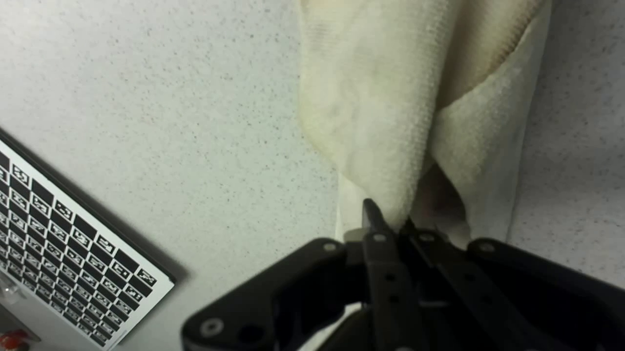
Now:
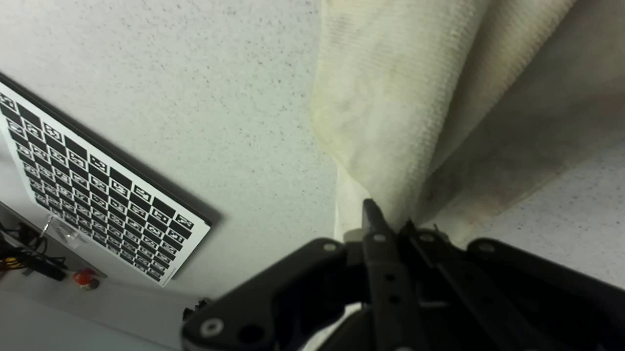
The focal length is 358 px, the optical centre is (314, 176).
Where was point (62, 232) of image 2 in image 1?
[1, 285]
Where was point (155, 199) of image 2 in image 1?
[119, 251]
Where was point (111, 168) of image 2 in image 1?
[77, 216]
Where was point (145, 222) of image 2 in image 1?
[102, 276]
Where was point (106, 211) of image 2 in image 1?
[60, 263]
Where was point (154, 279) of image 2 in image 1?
[98, 343]
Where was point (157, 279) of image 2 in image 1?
[102, 343]
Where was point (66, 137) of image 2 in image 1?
[34, 181]
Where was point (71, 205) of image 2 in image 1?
[20, 255]
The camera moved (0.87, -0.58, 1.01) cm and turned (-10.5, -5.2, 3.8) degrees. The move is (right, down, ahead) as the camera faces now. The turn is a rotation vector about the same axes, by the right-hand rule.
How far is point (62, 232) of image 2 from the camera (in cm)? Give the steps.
Match in image 1: (1, 285)
Lens distortion: small
Without the rotation = (1, 285) rotated by (10.5, 5.2, -3.8) degrees = (70, 229)
Parallax in x = 70 - 62 = 8 px, too small to triangulate
Estimated depth ≈ 75.6 cm
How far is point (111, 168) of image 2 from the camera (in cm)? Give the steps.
Match in image 1: (77, 216)
Lens distortion: small
Without the rotation = (77, 216) rotated by (10.5, 5.2, -3.8) degrees = (123, 163)
Parallax in x = 123 - 111 = 12 px
Pixels from centre = 123 - 314 = -191 px
Depth = (focal length × move right - pixels from centre × move ahead) / parallax = (358 × 0.87 - (-191) × 1.01) / 12 = (311.46 - (-192.91)) / 12 = 504.37 / 12 = 42.0 cm
